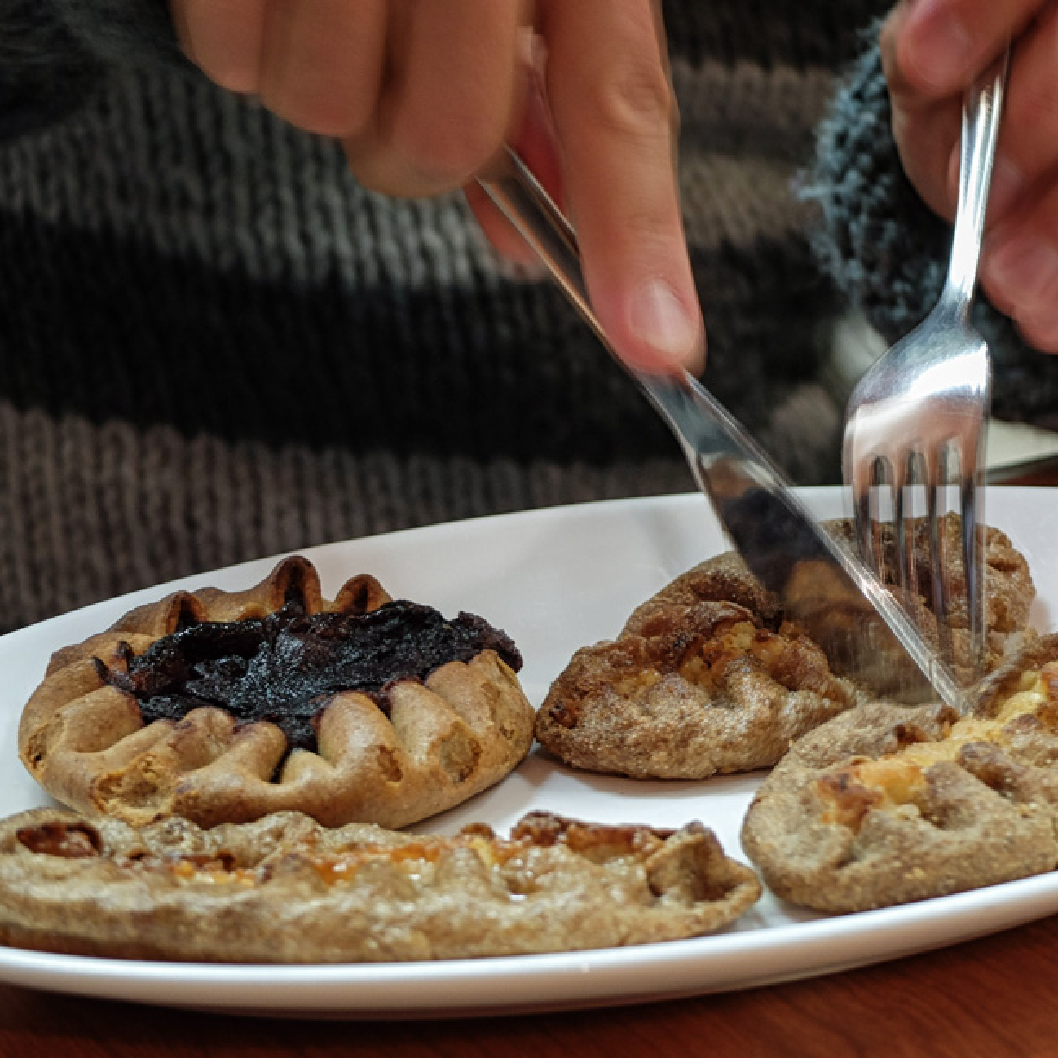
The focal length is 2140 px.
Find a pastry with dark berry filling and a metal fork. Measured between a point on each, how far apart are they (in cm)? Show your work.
Pastry with dark berry filling: pixel (279, 708), depth: about 36.4 cm
Metal fork: pixel (931, 414), depth: about 38.4 cm
Offset in the image plane: about 12.4 cm
Depth offset = 38.4 - 36.4 = 2.0 cm
Distance = sqrt(offset in the image plane^2 + depth offset^2) = sqrt(12.4^2 + 2.0^2) = 12.6 cm
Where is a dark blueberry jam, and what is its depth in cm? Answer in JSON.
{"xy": [299, 662], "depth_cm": 37.3}
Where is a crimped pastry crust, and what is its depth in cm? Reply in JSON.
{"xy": [331, 887], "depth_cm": 30.0}
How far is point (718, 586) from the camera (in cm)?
40.4
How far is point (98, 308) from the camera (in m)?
0.50
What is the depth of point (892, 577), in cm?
38.7
